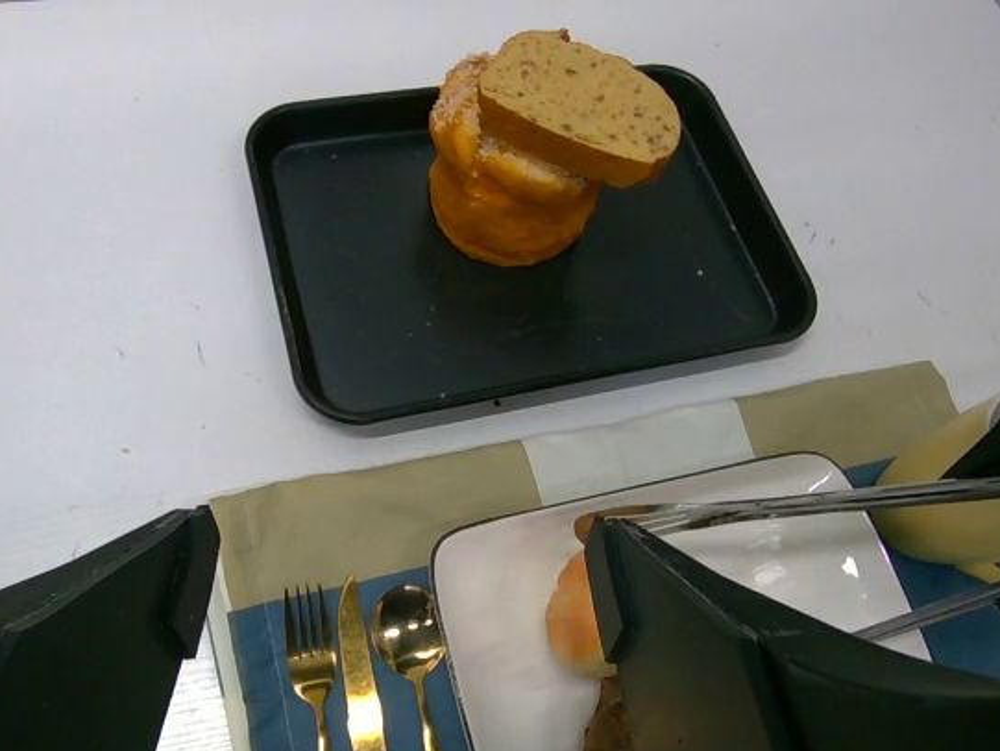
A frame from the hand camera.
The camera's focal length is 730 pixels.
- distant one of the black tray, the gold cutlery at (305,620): the black tray
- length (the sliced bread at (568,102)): 4.4 inches
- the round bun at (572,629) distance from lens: 13.6 inches
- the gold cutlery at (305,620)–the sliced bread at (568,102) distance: 12.2 inches
